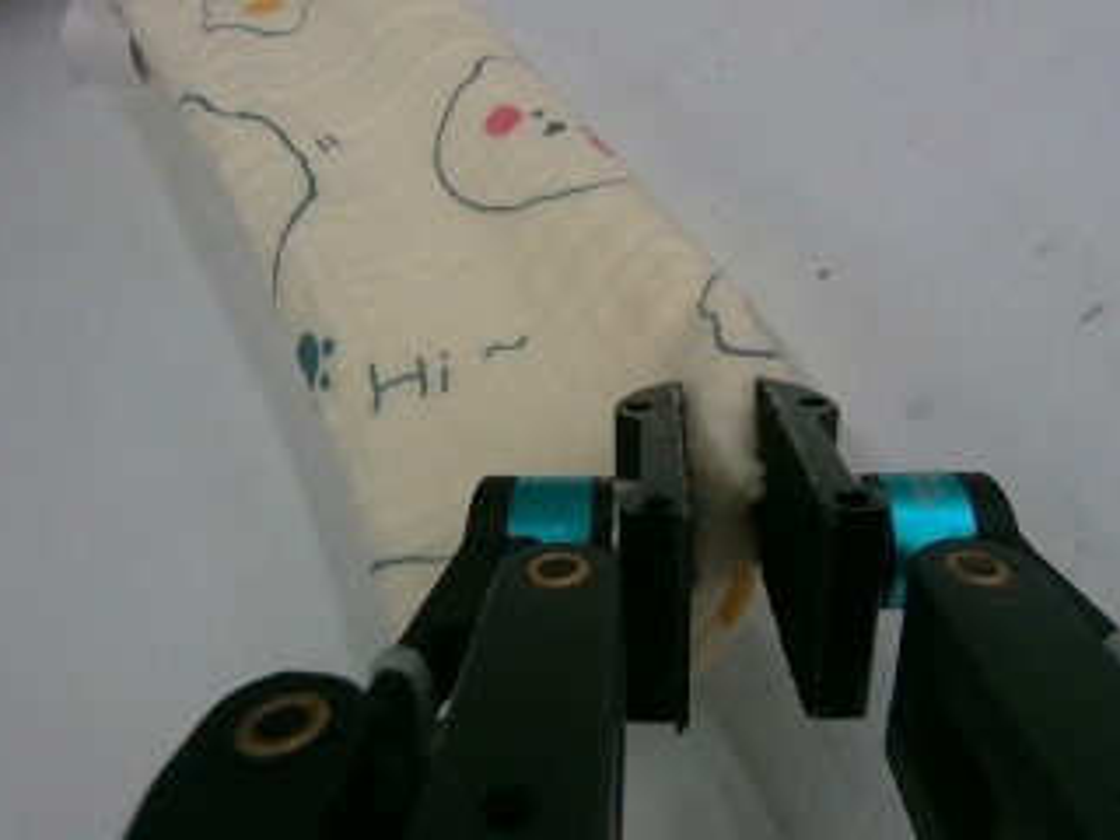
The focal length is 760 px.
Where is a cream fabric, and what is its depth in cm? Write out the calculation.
Position in the image: (495, 288)
Edges: (306, 375), (664, 215)
Size in the image = sqrt((664 - 306)^2 + (375 - 215)^2) = 392 px
True size ≈ 7.2 cm
Distance = focal length * true size / size in the image = 760 * 7.2 / 392 = 14.0 cm
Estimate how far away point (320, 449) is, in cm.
15.0
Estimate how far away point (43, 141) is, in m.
0.235
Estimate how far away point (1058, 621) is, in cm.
6.1
